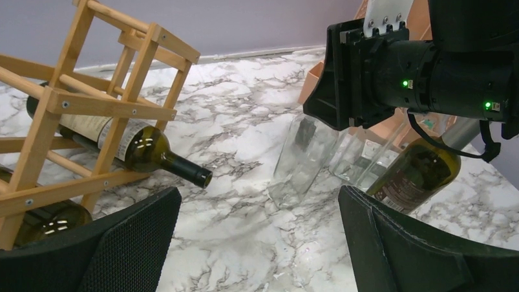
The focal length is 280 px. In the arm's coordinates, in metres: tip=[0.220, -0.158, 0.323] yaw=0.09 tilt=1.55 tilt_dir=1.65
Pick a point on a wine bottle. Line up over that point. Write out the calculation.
Wine bottle: at (61, 216)
Spot straight below the gripper: below the picture
Gap right in the picture ~ -0.198 m
Gap up in the picture ~ 0.072 m
Picture right, in the arm's axes = (cos(yaw), sin(yaw)) = (cos(0.09), sin(0.09)) = (0.996, 0.090)
Picture up, in the arm's axes = (-sin(yaw), cos(yaw)) = (-0.090, 0.996)
Move = gap right * picture right + gap up * picture up = -0.198 * (0.996, 0.090) + 0.072 * (-0.090, 0.996) = (-0.204, 0.054) m
Target = tip + move = (0.220, -0.158) + (-0.204, 0.054) = (0.016, -0.104) m
Length of the move = sqrt((-0.204)**2 + 0.054**2) = 0.211 m
Lined up already (within 0.02 m)? 0.211 >= 0.02, so no
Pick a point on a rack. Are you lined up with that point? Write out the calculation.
Rack: at (145, 38)
Spot straight below the gripper: below the picture
Gap right in the picture ~ -0.135 m
Gap up in the picture ~ 0.257 m
Picture right, in the arm's axes = (cos(yaw), sin(yaw)) = (cos(0.09), sin(0.09)) = (0.996, 0.090)
Picture up, in the arm's axes = (-sin(yaw), cos(yaw)) = (-0.090, 0.996)
Move = gap right * picture right + gap up * picture up = -0.135 * (0.996, 0.090) + 0.257 * (-0.090, 0.996) = (-0.158, 0.244) m
Target = tip + move = (0.220, -0.158) + (-0.158, 0.244) = (0.062, 0.086) m
Length of the move = sqrt((-0.158)**2 + 0.244**2) = 0.291 m
Lined up (within 0.02 m)? 0.291 >= 0.02, so no
